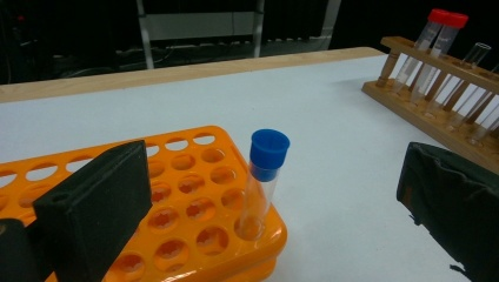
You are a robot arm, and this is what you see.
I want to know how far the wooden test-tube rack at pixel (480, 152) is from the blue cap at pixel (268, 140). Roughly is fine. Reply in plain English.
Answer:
Between the wooden test-tube rack at pixel (480, 152) and the blue cap at pixel (268, 140), the distance is 308 millimeters.
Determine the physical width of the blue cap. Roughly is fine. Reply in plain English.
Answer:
The blue cap is roughly 15 millimeters across.
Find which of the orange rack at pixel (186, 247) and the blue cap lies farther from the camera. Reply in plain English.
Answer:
Checking the orange rack at pixel (186, 247) against the blue cap, the farther from the camera turns out to be the orange rack.
